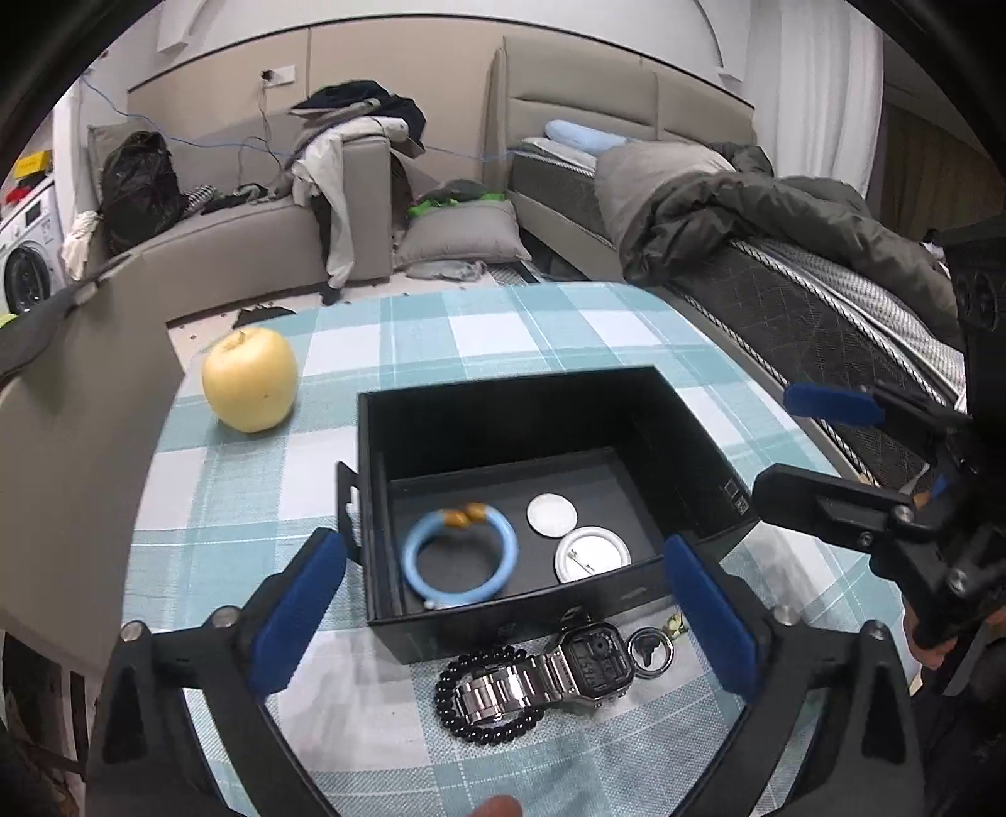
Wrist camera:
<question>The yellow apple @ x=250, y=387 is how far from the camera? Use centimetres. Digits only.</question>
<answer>21.4</answer>
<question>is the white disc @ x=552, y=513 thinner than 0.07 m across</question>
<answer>yes</answer>
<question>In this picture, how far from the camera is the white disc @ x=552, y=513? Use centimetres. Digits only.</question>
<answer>22.4</answer>
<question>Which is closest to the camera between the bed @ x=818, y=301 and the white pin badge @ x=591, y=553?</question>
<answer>white pin badge</answer>
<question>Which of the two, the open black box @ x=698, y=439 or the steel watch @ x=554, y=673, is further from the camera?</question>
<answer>open black box</answer>
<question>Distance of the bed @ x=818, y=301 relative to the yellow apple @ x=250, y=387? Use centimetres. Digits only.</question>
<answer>74.4</answer>
